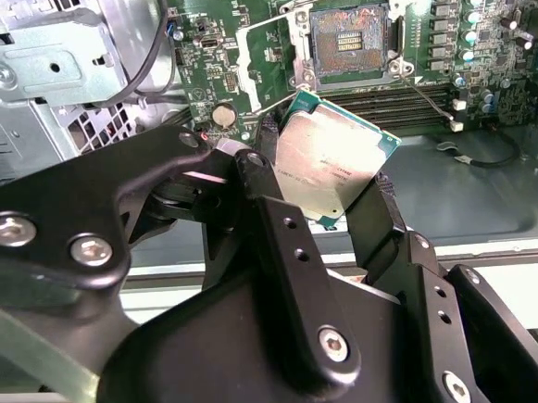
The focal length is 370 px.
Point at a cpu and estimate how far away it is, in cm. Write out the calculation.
Location: (333, 162)
Edges: (278, 137), (367, 185)
Span in the image = sqrt((367 - 278)^2 + (185 - 137)^2) = 101 px
Real span: about 4.2 cm
Distance = focal length * real span / span in the image = 370 * 4.2 / 101 = 15.4 cm
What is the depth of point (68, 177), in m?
0.074
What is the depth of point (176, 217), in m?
0.105
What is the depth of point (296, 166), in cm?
14.6
